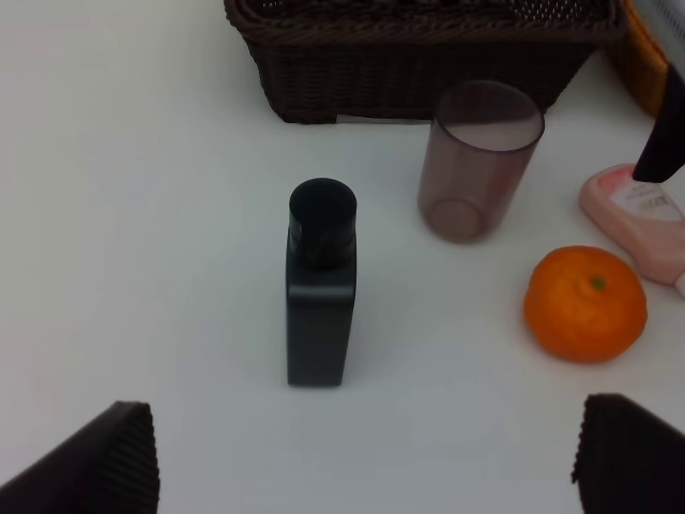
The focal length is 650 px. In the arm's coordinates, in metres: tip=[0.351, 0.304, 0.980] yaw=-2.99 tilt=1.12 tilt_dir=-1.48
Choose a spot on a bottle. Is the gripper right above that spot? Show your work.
Bottle: at (319, 290)
Where the gripper would land: below the image
Offset right in the image ≈ -0.002 m
Offset up in the image ≈ 0.125 m
Image right, in the arm's axes = (cos(yaw), sin(yaw)) = (cos(-2.99), sin(-2.99)) = (-0.989, -0.151)
Image up, in the arm's axes = (-sin(yaw), cos(yaw)) = (0.151, -0.989)
Move = offset right × image right + offset up × image up = -0.002 × (-0.989, -0.151) + 0.125 × (0.151, -0.989) = (0.021, -0.123) m
New position = tip + move = (0.351, 0.304) + (0.021, -0.123) = (0.372, 0.181) m
Length of the move = √(0.021² + (-0.123)²) = 0.125 m
Lined up (within 0.02 m)? 0.125 ≥ 0.02, so no
